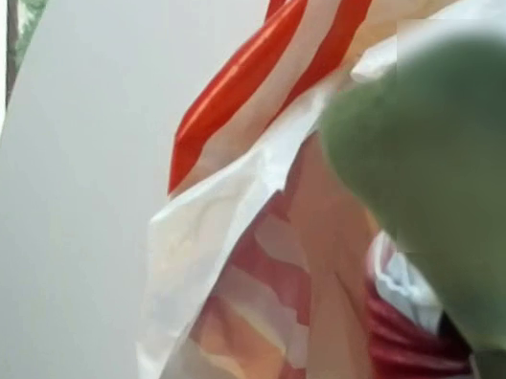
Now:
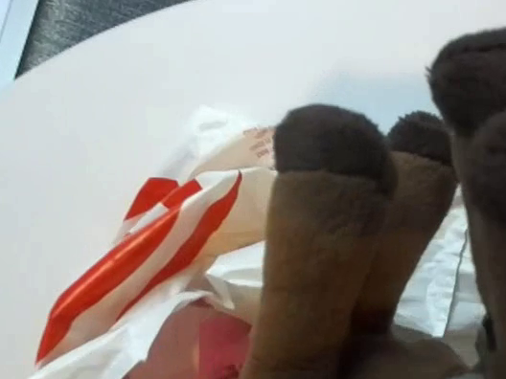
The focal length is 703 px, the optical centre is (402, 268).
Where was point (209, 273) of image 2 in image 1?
[354, 72]
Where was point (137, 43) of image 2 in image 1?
out of view
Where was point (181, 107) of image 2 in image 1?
out of view
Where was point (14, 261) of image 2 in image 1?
[163, 94]
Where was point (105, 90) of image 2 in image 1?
out of view
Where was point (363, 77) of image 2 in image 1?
out of view
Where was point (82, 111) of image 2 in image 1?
out of view
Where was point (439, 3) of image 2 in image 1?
out of view
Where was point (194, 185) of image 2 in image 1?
out of view
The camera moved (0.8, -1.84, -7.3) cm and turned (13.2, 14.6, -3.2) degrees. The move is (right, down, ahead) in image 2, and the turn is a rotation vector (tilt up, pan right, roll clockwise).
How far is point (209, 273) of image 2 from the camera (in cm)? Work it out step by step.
Match in image 1: (354, 72)
Lens distortion: small
Corrected for the turn = (354, 72) rotated by (-13.2, -14.6, 3.2) degrees = (178, 227)
Disparity in y = 227 - 273 = -46 px
Pixels from centre = 227 - 268 = -41 px
Depth = (focal length × move down - pixels from centre × move ahead) / disparity = (703 × (-1.84) - (-41) × (-7.3)) / (-46) = (-1293.52 - 299.3) / (-46) = -1592.82 / (-46) = 34.6 cm
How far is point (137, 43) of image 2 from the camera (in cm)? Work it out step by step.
Match in image 1: out of view, so can't triangulate
Depth ≈ 45.6 cm
